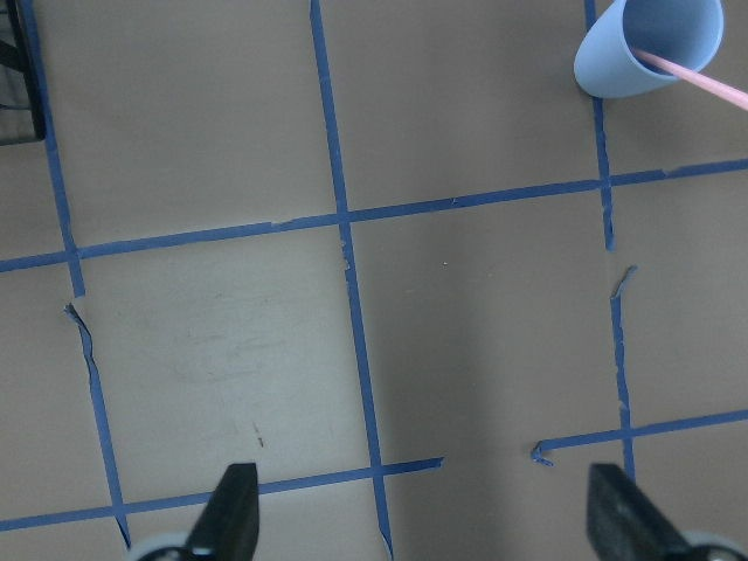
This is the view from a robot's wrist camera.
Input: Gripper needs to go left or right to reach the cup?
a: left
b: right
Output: b
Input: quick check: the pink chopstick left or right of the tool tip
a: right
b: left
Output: a
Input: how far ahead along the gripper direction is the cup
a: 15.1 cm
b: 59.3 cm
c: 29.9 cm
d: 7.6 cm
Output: c
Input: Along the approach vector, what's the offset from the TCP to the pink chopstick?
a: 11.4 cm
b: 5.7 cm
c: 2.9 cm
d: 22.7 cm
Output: d
